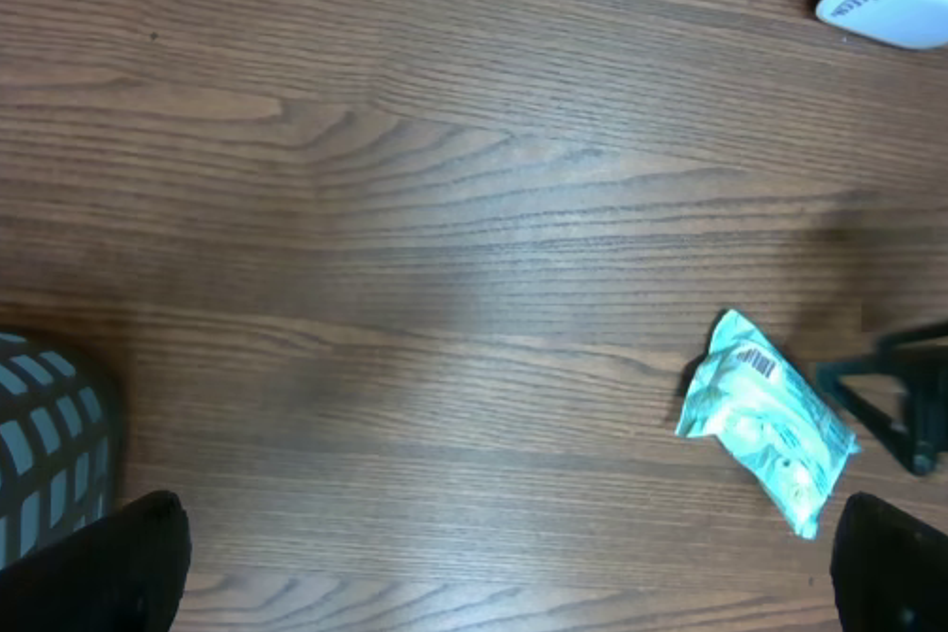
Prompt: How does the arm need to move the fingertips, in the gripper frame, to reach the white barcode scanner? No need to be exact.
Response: 23 cm right, 8 cm up, 31 cm forward

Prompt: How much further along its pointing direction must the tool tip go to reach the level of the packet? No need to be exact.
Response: 24 cm

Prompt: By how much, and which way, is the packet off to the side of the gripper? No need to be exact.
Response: 15 cm right

